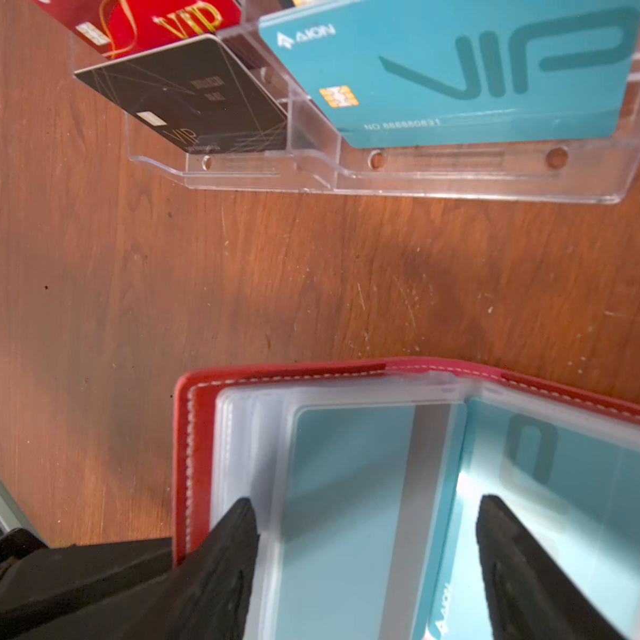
The gripper is lined up with the teal credit card @ 417,72 once it moves 0.6 inches right and 3.8 inches up.
